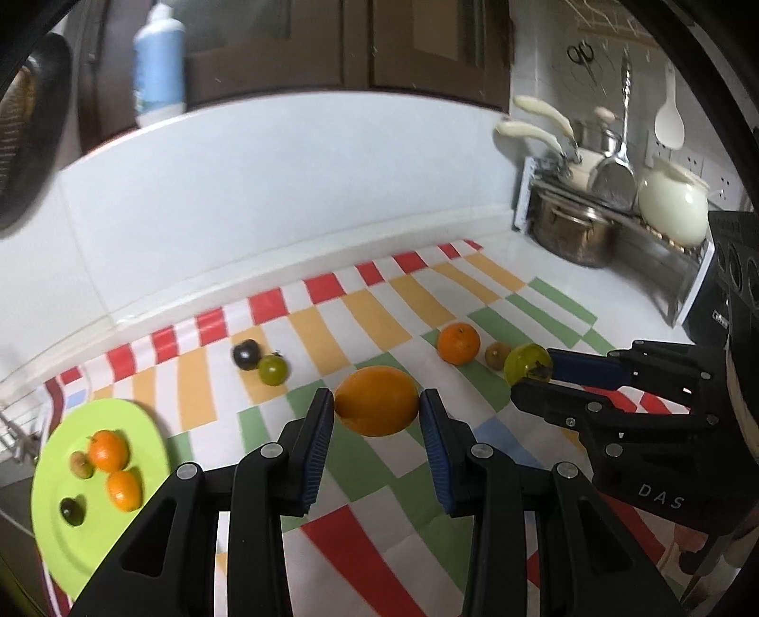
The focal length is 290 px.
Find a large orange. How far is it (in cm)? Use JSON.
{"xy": [378, 399], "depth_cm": 11.4}
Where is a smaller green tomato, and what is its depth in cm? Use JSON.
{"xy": [531, 360], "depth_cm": 14.2}
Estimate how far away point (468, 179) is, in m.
0.445
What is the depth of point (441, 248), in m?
0.452
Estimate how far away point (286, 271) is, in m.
0.346
